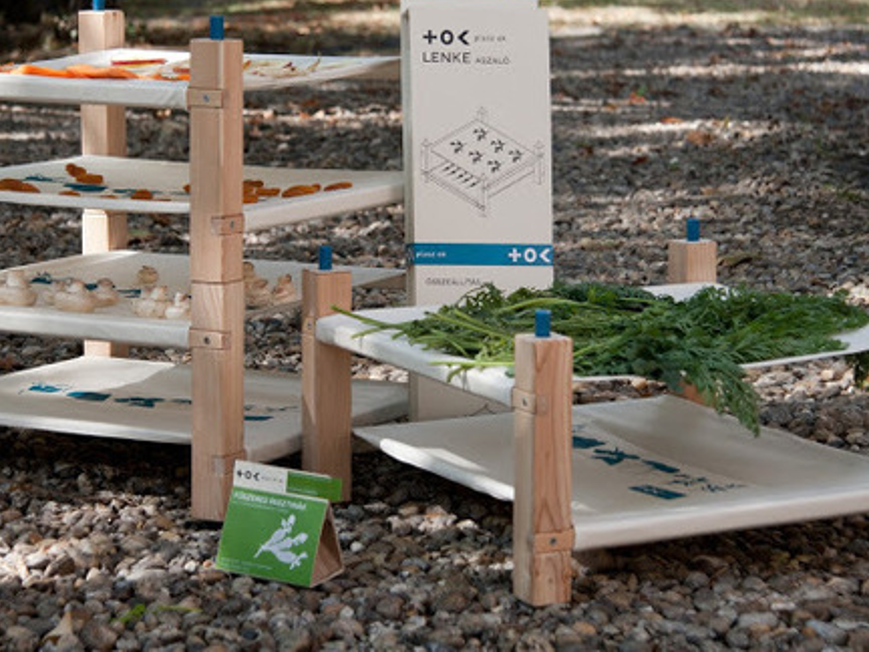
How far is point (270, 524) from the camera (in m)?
3.42
